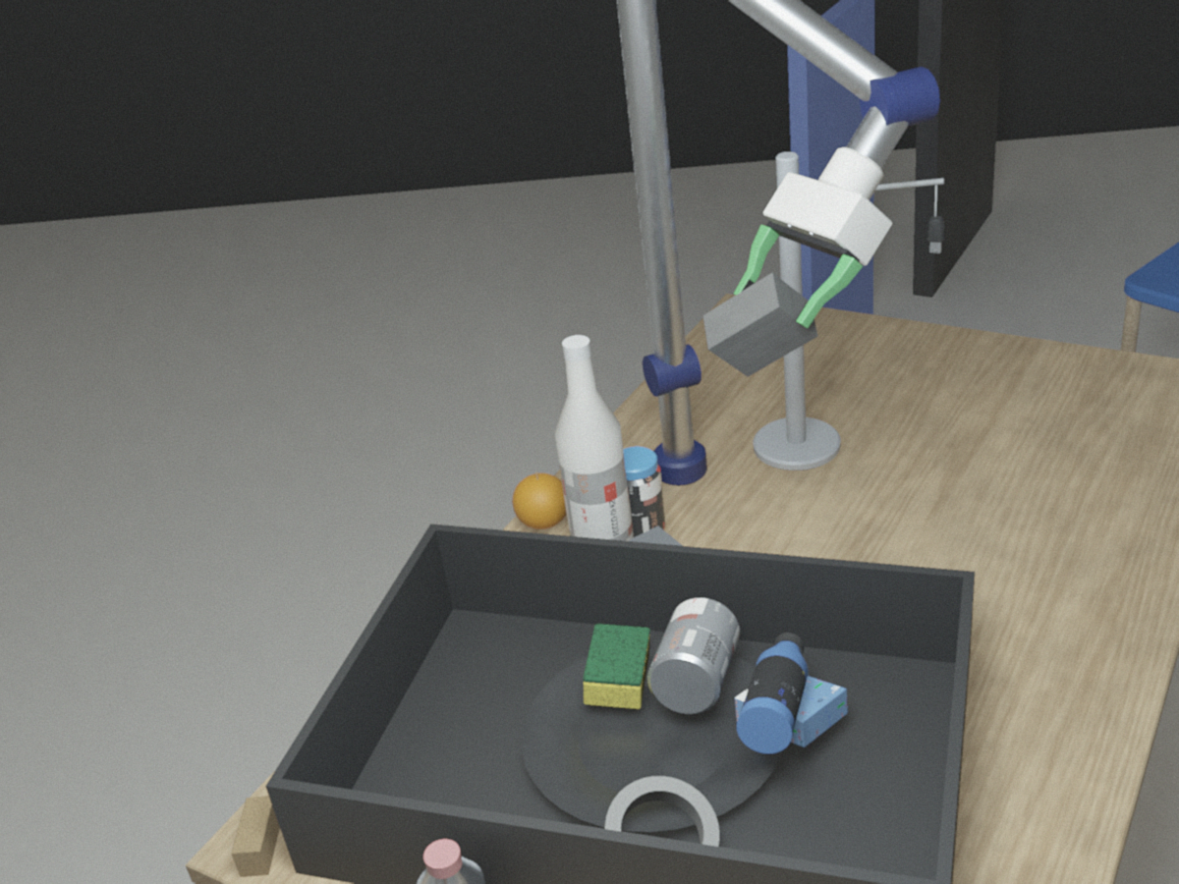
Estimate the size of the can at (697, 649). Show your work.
Physical size: about 12.3 cm
Opposite edges: (672, 709), (718, 602)
Size in pixels = sqrt((718 - 672)^2 + (709 - 602)^2) = 116 px
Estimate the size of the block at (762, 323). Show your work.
Physical size: about 10.5 cm
Opposite edges: (714, 353), (805, 298)
Size in pixels = sqrt((805 - 714)^2 + (353 - 298)^2) = 106 px
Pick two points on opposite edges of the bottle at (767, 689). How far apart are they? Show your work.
Physical size: about 5.0 cm
Opposite edges: (749, 684), (801, 700)
Size in pixels = sqrt((801 - 749)^2 + (700 - 684)^2) = 54 px
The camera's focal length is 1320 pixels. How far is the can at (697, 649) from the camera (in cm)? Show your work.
Depth = focal length * physical size / size in pixels = 1320 * 12.3 / 116 = 140.0 cm
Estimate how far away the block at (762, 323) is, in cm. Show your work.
Depth = focal length * physical size / size in pixels = 1320 * 10.5 / 106 = 130.8 cm
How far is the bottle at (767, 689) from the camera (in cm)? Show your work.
Depth = focal length * physical size / size in pixels = 1320 * 5.0 / 54 = 122.2 cm
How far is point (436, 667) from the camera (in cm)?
148.4
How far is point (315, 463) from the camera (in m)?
3.148
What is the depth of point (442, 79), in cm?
433.8
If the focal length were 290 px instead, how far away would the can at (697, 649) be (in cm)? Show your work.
Depth = focal length * physical size / size in pixels = 290 * 12.3 / 116 = 30.8 cm
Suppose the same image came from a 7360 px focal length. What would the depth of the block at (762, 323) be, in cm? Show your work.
Depth = focal length * physical size / size in pixels = 7360 * 10.5 / 106 = 729.1 cm
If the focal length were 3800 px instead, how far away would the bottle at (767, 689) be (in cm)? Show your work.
Depth = focal length * physical size / size in pixels = 3800 * 5.0 / 54 = 351.9 cm
